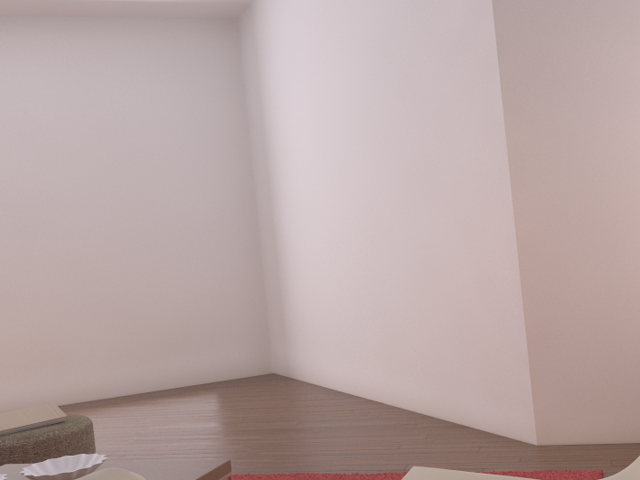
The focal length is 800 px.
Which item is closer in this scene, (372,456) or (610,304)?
(610,304)

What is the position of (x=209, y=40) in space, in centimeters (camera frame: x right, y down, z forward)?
(-99, -179, 730)

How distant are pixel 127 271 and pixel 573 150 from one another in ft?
14.4

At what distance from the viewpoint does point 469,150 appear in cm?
404

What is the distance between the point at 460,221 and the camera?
4168 millimetres

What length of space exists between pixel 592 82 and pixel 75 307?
15.6 ft

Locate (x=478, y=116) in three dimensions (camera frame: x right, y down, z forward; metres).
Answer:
(0.78, -0.61, 3.94)

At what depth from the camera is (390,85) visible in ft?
15.7

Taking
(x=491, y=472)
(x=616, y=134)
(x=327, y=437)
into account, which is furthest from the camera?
(x=327, y=437)

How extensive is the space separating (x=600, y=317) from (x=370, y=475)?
127 centimetres

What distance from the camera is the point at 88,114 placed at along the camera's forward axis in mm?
6930

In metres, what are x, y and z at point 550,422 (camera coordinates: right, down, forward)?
(1.08, 0.85, 3.68)

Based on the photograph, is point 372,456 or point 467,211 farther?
point 467,211

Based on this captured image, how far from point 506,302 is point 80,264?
4178mm

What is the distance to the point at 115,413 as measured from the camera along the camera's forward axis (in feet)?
19.7

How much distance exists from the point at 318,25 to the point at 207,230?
7.54 ft

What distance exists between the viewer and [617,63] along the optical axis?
11.7 feet

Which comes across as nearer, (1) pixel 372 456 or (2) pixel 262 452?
(1) pixel 372 456

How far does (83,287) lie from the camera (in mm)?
6831

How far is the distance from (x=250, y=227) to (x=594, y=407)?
425 cm

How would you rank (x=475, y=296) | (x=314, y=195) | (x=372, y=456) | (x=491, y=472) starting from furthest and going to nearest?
(x=314, y=195)
(x=475, y=296)
(x=372, y=456)
(x=491, y=472)

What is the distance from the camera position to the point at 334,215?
18.7 ft

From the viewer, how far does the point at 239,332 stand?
723 centimetres
